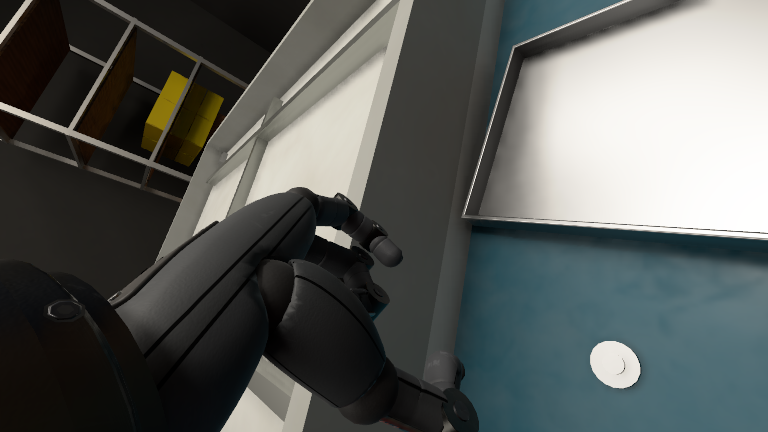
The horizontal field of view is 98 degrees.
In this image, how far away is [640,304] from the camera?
278 millimetres

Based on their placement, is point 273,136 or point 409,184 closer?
point 409,184

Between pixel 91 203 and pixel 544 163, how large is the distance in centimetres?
531.0

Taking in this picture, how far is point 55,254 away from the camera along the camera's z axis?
3.876m

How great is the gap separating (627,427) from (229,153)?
7.773 feet

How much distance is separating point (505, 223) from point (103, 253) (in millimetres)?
5220

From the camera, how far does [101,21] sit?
438.7 cm

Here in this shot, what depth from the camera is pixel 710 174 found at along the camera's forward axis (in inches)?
10.59

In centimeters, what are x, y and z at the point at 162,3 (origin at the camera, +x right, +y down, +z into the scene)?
(-320.0, -307.0, 485.2)

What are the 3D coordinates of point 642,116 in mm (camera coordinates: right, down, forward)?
(250, -96, 325)

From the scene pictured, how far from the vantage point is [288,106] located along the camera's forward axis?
3.692 ft

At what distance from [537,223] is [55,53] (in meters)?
5.156

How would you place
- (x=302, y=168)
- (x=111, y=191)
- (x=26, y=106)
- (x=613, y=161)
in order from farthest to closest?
(x=111, y=191) > (x=26, y=106) > (x=302, y=168) > (x=613, y=161)

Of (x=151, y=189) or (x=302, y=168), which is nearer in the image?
(x=302, y=168)

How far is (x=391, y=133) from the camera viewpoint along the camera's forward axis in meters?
0.377

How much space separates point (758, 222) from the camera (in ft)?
0.782

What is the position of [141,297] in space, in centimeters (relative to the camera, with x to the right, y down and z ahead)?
(-4.4, 1.5, 6.1)

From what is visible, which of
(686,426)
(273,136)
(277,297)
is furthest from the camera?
(273,136)

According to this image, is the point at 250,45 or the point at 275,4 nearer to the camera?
the point at 275,4

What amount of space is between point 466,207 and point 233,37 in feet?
20.686

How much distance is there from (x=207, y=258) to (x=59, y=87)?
578.4 centimetres

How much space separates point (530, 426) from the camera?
30.8cm

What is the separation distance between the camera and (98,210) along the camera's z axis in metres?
4.155
